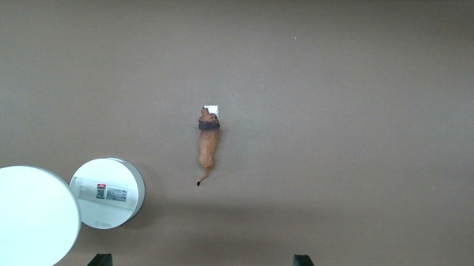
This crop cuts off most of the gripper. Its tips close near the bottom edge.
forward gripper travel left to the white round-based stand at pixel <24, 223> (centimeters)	15.6
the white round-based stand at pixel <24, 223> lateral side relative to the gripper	left
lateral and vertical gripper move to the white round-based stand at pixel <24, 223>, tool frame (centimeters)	left by 20.1, down by 3.4
